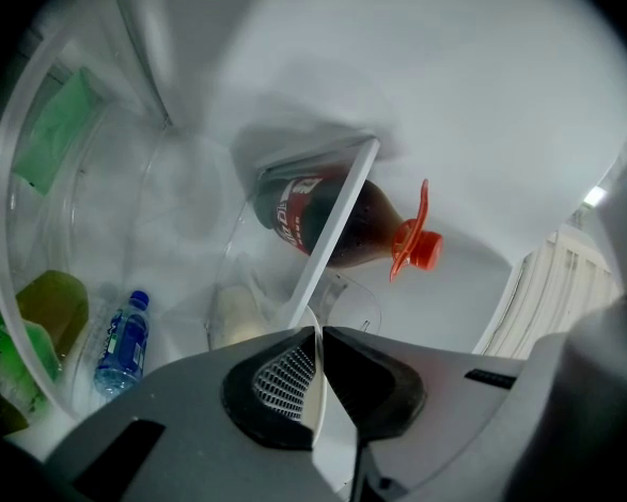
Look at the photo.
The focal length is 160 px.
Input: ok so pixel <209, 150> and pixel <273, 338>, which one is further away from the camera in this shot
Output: pixel <209, 150>
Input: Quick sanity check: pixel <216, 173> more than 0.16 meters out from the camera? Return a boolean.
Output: true
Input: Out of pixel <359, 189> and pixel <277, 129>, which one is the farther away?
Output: pixel <277, 129>
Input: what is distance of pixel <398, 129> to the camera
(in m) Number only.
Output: 0.080
